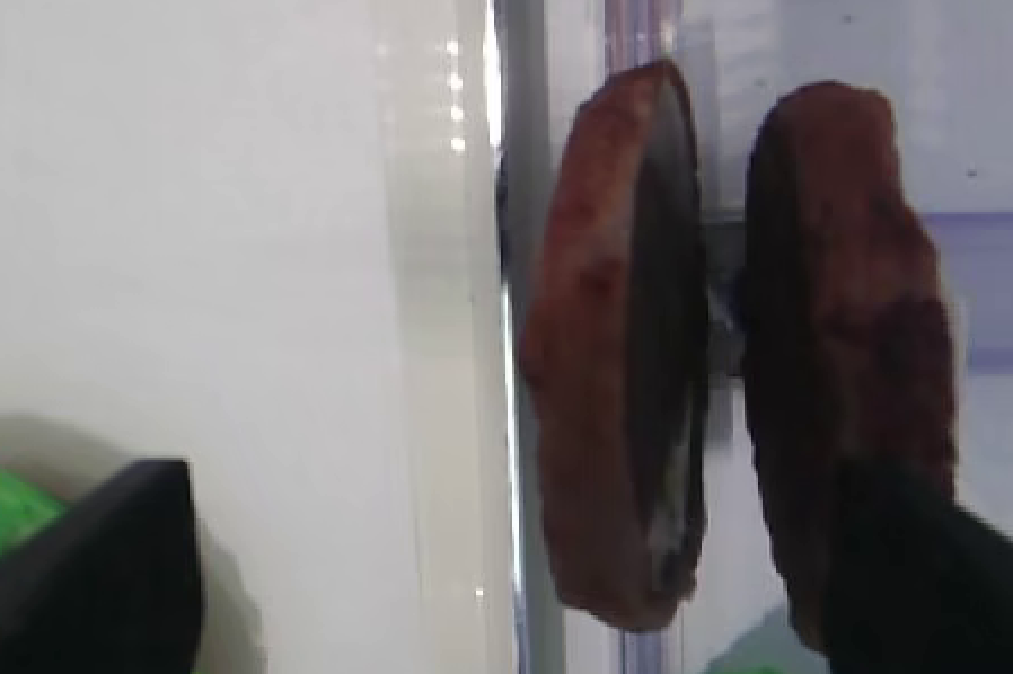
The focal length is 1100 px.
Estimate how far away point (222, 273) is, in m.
0.24
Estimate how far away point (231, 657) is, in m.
0.26
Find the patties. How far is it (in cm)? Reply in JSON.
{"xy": [614, 370], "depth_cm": 13.8}
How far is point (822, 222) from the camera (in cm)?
14.8
